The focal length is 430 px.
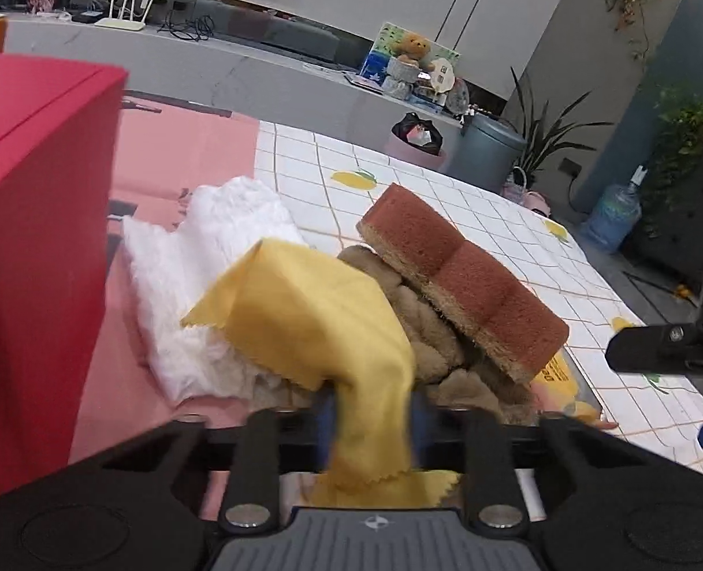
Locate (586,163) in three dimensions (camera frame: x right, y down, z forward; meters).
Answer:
(1.388, -0.734, 2.212)

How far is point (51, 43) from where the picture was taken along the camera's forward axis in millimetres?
1141

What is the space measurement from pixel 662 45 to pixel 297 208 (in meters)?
2.64

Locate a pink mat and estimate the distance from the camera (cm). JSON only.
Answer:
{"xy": [172, 156], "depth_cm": 33.9}

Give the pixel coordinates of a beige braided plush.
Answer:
[432, 347]

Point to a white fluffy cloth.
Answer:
(212, 272)

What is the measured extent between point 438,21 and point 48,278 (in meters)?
1.99

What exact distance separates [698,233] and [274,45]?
2.95 m

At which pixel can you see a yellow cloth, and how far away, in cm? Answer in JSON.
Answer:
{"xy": [316, 318], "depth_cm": 14.3}

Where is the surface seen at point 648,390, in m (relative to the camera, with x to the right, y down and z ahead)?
(0.277, 0.099, 0.324)

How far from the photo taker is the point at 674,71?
5.921 ft

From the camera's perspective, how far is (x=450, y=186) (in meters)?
0.54

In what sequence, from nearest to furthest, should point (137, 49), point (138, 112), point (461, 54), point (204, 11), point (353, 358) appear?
point (353, 358) < point (138, 112) < point (137, 49) < point (204, 11) < point (461, 54)

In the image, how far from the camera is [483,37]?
169.2cm

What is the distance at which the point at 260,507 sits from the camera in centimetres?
6.2

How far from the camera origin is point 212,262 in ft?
0.68

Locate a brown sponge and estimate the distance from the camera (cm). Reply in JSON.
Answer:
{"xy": [461, 283], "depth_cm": 18.8}

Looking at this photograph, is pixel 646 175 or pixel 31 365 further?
pixel 646 175

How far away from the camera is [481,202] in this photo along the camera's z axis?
21.28 inches

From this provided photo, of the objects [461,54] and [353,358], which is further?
[461,54]

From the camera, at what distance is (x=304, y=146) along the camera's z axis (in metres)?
0.46

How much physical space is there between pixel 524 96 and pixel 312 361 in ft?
7.26
